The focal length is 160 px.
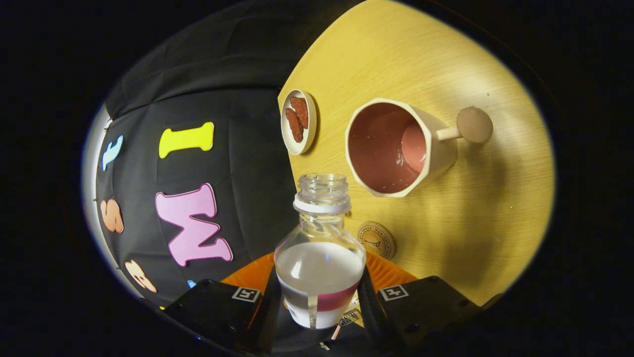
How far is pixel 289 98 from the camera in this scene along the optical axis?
1.378 feet

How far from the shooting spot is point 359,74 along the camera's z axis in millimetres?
224

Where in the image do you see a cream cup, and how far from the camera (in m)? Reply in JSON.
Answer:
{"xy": [396, 148], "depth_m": 0.184}

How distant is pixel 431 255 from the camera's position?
17.9cm

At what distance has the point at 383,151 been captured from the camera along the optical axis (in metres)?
0.168

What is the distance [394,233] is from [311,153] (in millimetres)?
302

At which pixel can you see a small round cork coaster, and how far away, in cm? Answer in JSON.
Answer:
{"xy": [376, 240], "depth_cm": 27.0}

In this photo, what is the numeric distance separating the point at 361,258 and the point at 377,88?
0.875 ft

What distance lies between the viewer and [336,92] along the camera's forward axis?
286 mm

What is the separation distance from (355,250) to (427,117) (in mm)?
122

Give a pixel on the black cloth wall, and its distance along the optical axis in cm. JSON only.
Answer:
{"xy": [197, 173], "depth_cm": 52.5}

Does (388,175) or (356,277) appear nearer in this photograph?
(356,277)

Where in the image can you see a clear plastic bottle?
[319,263]

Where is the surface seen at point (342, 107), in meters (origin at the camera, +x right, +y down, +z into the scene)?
(0.042, -0.175, 0.287)

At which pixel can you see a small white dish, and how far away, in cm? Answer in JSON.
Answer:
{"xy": [298, 121], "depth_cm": 40.5}

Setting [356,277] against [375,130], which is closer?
[356,277]

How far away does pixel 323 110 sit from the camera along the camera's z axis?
0.335m

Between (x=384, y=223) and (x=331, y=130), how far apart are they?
0.785 ft

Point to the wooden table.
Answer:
(470, 208)

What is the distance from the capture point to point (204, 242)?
475 millimetres

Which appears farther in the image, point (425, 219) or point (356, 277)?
point (425, 219)

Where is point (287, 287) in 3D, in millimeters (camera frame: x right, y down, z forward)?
(-21, 77, 84)

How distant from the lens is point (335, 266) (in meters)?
0.084
